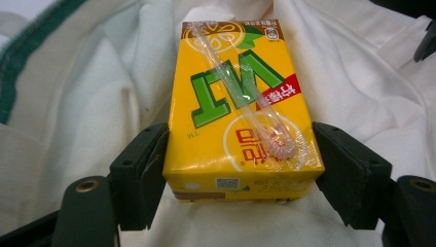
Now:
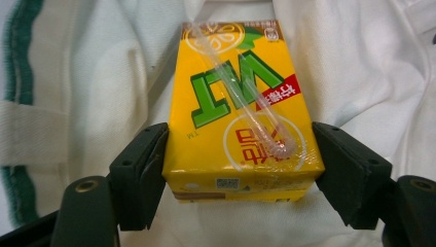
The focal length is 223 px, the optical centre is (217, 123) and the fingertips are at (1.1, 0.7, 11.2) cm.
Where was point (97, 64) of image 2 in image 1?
[88, 102]
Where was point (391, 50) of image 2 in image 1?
[377, 88]
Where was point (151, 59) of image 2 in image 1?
[145, 99]
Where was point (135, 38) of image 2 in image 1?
[129, 79]
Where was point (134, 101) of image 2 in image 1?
[124, 140]
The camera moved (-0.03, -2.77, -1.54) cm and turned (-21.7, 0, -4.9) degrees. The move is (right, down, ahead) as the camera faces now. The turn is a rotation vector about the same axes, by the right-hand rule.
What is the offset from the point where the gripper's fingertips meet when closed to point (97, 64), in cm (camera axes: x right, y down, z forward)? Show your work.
Match in image 1: (88, 102)
Lens distortion: small
Corrected for the turn = (88, 102) rotated by (21.7, 0, 4.9) degrees = (78, -4)
Disparity in y = -4 − 64 = -68 px
Pixels from centre = -4 − 123 = -127 px
Depth = (focal length × move down − pixels from centre × move ahead) / disparity = (223 × (-2.77) − (-127) × (-1.54)) / (-68) = (-617.71 − 195.58) / (-68) = -813.29 / (-68) = 12.0 cm
Right of the camera = (x − centre x) × depth / focal length = (97 − 217) × 12.0 / 223 = -6.5 cm
Down from the camera = (y − centre y) × depth / focal length = (64 − 123) × 12.0 / 223 = -3.2 cm
Offset = (right, down, depth) − fingertips = (-6.5, -3.2, 12.0) − (1.1, 0.7, 11.2) = (-7.6, -3.9, 0.8) cm
Would closing now pinch that exact spot? no
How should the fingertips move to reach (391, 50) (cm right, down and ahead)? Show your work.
Match in image 1: (377, 88)
Lens distortion: small
Corrected for the turn = (377, 88) rotated by (21.7, 0, 4.9) degrees = (405, 8)
Disparity in y = 8 − 50 = -42 px
Pixels from centre = 8 − 123 = -115 px
Depth = (focal length × move down − pixels from centre × move ahead) / disparity = (223 × (-2.77) − (-115) × (-1.54)) / (-42) = (-617.71 − 177.1) / (-42) = -794.81 / (-42) = 18.9 cm
Right of the camera ≈ 14.9 cm
Down from the camera ≈ -6.2 cm
Offset = (right, down, depth) − fingertips = (14.9, -6.2, 18.9) − (1.1, 0.7, 11.2) = (13.8, -6.9, 7.7) cm
Would closing now pinch that exact spot? no
